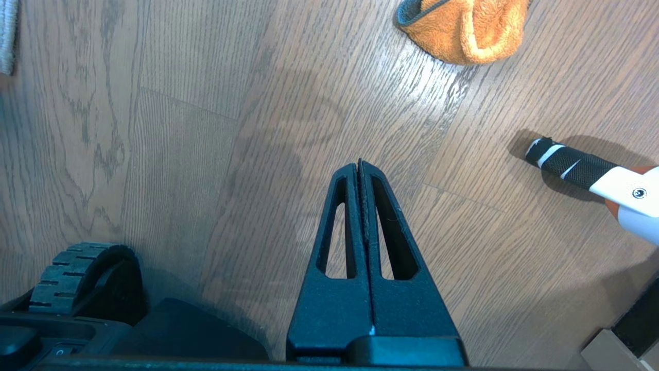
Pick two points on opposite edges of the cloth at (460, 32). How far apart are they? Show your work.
Physical size ≈ 11.8 cm
Edges: (404, 32), (523, 32)
Apparent size = 523 − 404 = 119 px
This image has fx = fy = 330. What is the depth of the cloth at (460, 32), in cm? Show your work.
Distance = focal length × physical size ÷ apparent size = 330 × 11.8 ÷ 119 = 32.7 cm
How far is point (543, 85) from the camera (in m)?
0.387
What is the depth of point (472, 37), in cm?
32.7
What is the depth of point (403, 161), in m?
0.425
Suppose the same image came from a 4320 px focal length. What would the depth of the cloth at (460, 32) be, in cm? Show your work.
Distance = focal length × physical size ÷ apparent size = 4320 × 11.8 ÷ 119 = 428.4 cm
